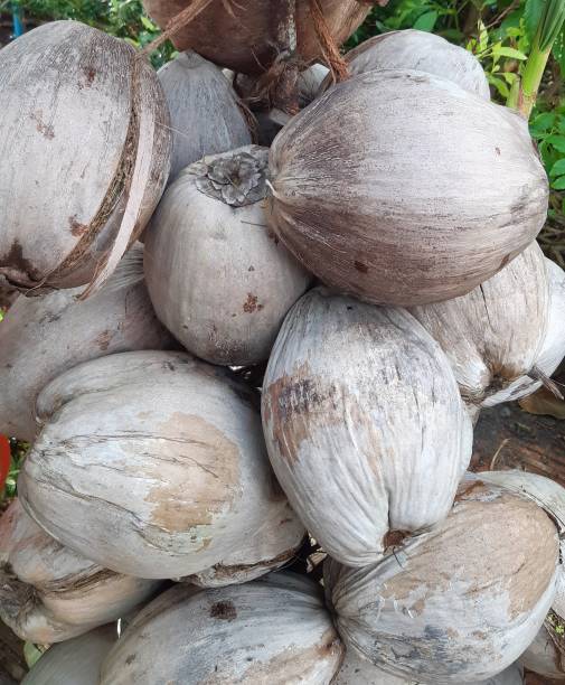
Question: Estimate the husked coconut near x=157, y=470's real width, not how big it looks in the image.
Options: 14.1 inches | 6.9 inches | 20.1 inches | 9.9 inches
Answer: 6.9 inches

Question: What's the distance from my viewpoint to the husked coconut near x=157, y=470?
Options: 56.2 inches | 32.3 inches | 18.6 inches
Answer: 32.3 inches

